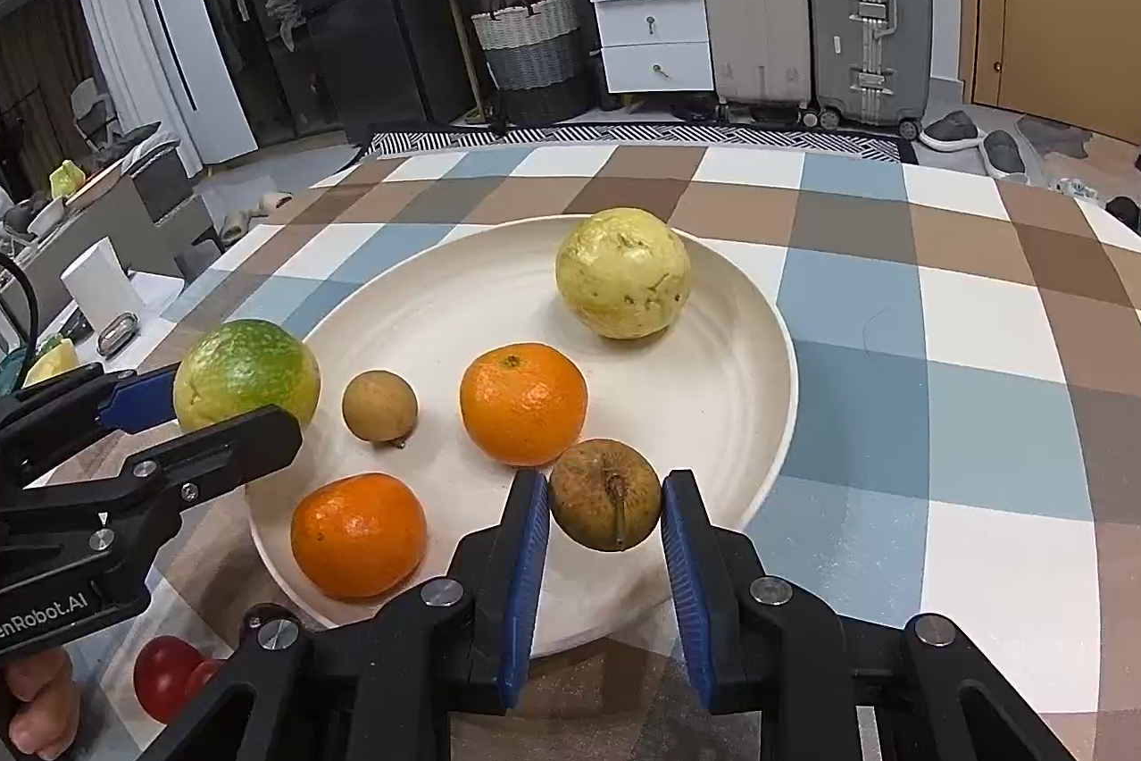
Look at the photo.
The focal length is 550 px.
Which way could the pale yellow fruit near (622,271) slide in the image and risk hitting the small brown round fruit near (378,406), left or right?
Left.
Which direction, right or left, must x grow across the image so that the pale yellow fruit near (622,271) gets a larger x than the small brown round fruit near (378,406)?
Right.
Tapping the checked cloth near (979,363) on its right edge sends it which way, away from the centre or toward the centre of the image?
Toward the centre.
